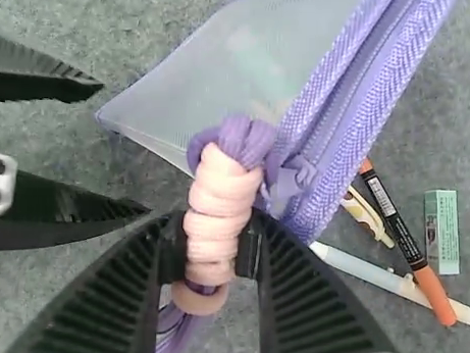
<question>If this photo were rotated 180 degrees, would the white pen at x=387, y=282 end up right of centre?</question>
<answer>no</answer>
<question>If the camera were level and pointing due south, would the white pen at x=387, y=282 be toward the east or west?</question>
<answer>west</answer>
